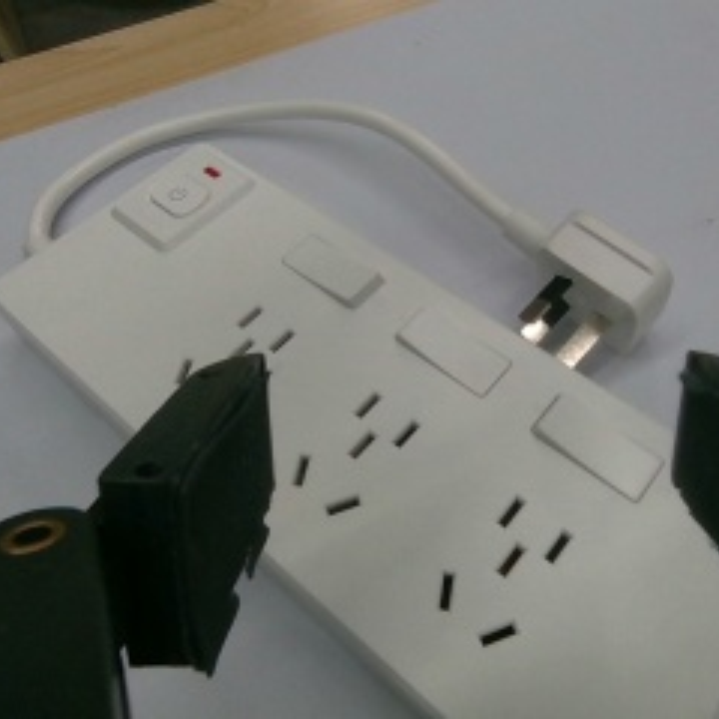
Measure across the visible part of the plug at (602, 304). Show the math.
Actual span ≈ 3.3 cm
Endpoints: (546, 268), (645, 331)
Span in the image = √((645 − 546)² + (331 − 268)²) = 117 px
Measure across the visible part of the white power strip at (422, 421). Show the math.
Actual span ≈ 8.4 cm
Endpoints: (282, 580), (503, 331)
Span in the image = √((503 − 282)² + (580 − 331)²) = 333 px
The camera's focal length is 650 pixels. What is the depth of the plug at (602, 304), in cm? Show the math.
Depth = focal length × actual span ÷ span in the image = 650 × 3.3 ÷ 117 = 18.3 cm
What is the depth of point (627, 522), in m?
0.148
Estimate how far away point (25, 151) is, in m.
0.260
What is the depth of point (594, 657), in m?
0.133
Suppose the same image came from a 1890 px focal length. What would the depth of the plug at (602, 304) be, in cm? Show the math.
Depth = focal length × actual span ÷ span in the image = 1890 × 3.3 ÷ 117 = 53.3 cm
